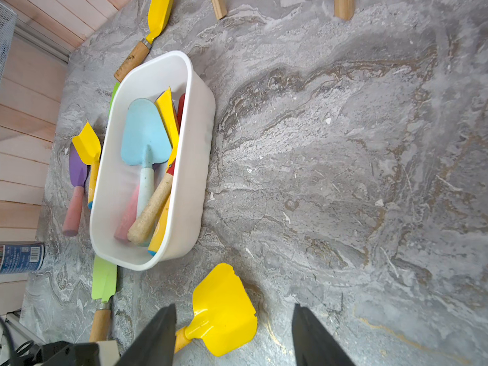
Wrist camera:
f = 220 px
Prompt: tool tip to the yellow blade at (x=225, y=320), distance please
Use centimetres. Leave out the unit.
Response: 16.6

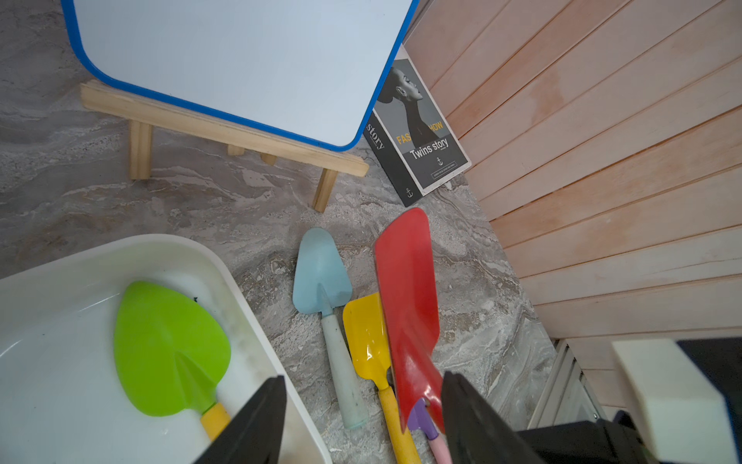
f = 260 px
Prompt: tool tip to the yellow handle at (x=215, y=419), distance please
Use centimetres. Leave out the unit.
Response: 18.2

